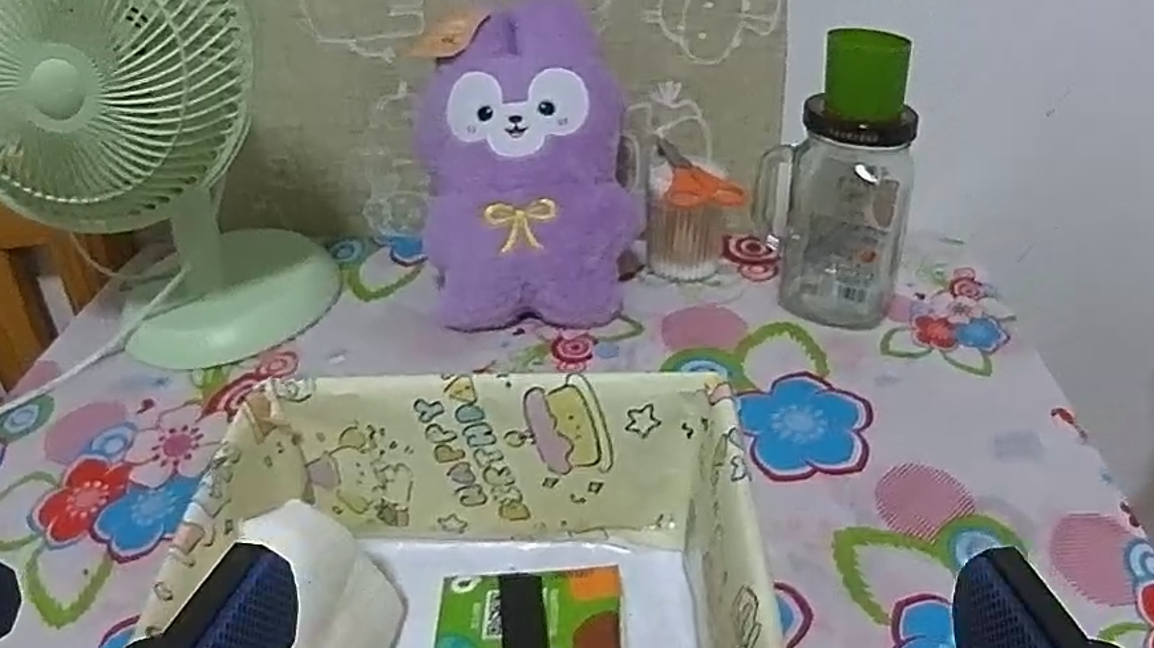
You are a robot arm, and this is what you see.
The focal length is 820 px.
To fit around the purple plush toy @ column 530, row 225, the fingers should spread 12 cm.
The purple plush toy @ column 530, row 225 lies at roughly 50 cm from the camera.
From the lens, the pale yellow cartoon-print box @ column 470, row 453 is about 33 cm away.
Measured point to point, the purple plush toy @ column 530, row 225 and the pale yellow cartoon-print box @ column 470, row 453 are 20 cm apart.
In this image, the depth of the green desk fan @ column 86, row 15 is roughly 33 cm.
